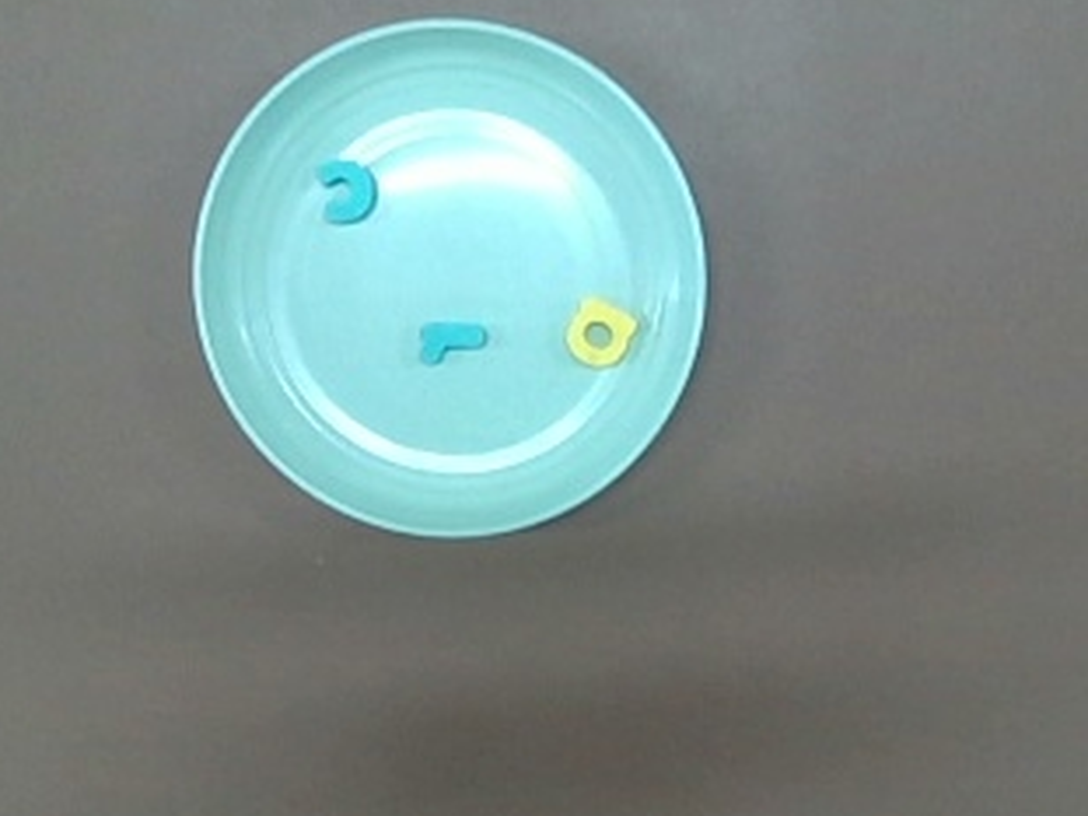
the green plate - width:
0.197 m
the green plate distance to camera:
0.541 m
